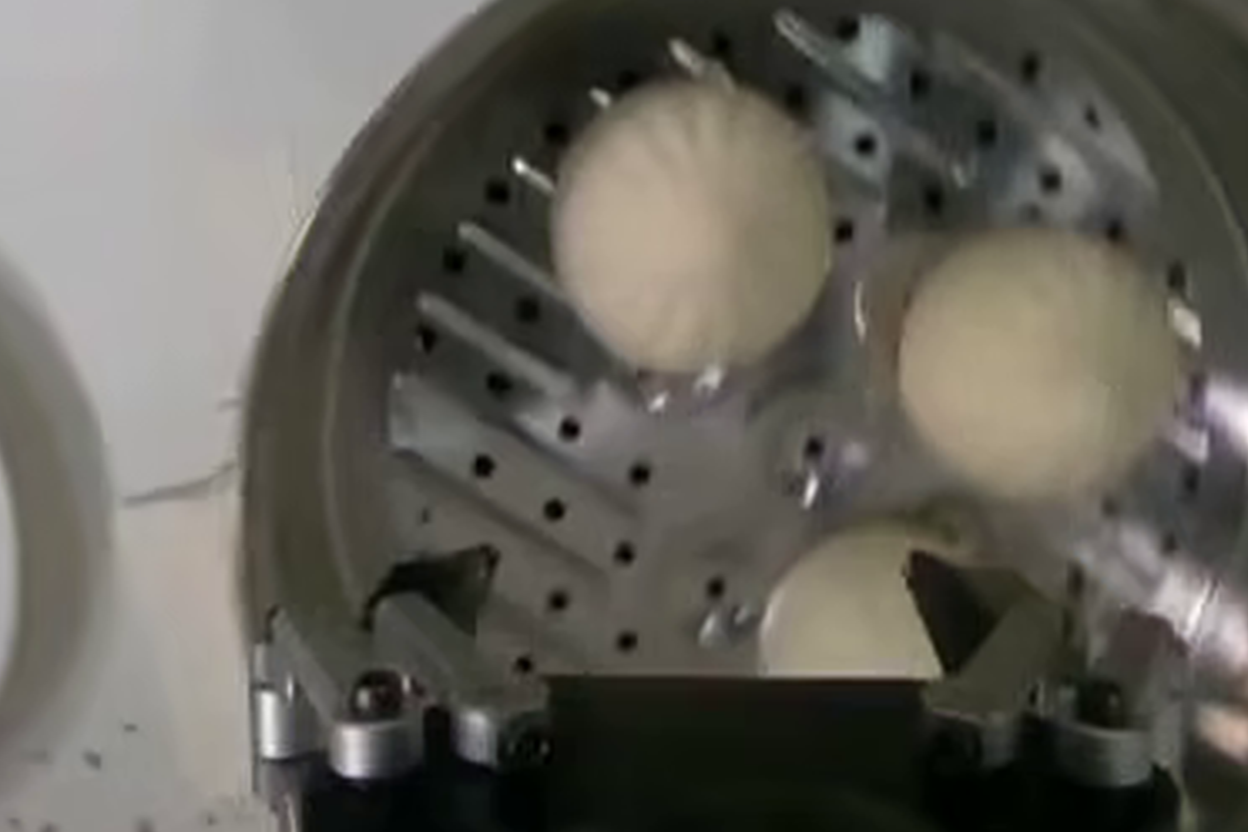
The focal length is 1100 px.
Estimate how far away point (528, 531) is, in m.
0.33
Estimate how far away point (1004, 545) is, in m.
0.34
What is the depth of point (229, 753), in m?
0.48
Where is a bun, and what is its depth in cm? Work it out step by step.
Position in the image: (696, 223)
Opposite edges: (590, 120), (796, 327)
Span in pixels = √((796 - 590)² + (327 - 120)²) = 292 px
True span ≈ 7.7 cm
Depth = focal length × true span / span in pixels = 1100 × 7.7 / 292 = 29.0 cm
